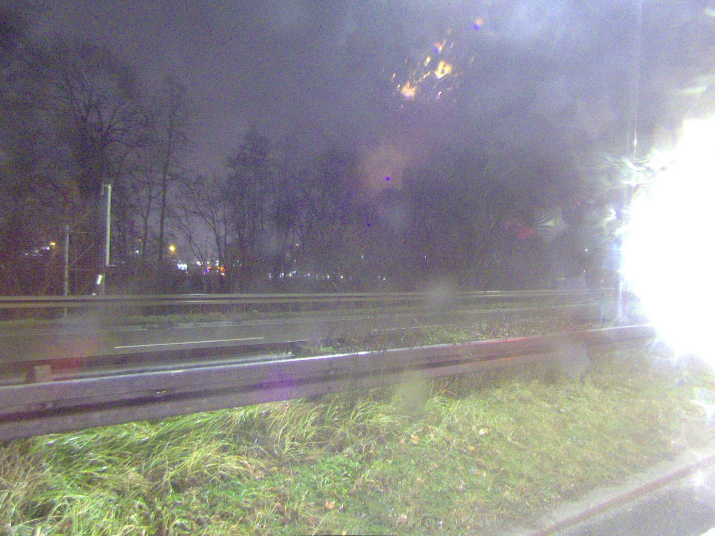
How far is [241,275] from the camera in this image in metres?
17.4

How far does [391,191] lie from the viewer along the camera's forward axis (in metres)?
57.6

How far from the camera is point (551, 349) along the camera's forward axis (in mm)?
5060

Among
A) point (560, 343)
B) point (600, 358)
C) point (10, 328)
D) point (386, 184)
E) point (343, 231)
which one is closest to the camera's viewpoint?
point (560, 343)

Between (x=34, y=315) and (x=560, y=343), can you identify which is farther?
(x=34, y=315)

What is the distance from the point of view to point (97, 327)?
11180 mm

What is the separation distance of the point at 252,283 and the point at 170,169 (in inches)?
910

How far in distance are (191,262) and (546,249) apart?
4899 centimetres

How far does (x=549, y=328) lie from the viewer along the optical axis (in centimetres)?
531

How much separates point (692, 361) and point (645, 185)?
3504 centimetres

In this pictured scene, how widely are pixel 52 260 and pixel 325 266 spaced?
37.6 feet

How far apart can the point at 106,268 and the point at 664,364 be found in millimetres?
15330

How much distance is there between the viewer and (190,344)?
8143 millimetres

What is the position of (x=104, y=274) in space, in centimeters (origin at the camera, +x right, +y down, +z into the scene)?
(-721, 18, 1240)

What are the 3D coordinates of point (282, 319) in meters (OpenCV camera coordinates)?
(-2.43, 1.57, 14.03)

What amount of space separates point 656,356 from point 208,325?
35.0 ft

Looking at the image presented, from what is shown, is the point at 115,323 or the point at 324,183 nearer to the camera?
the point at 115,323

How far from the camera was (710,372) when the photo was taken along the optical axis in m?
6.15

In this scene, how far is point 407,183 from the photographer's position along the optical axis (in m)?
54.9

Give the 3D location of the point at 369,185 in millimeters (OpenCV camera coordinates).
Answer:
(1486, -9840, 54543)

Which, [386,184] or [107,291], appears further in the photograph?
[386,184]

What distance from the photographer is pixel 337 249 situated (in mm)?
21162

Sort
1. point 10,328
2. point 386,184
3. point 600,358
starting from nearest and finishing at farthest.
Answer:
point 600,358
point 10,328
point 386,184
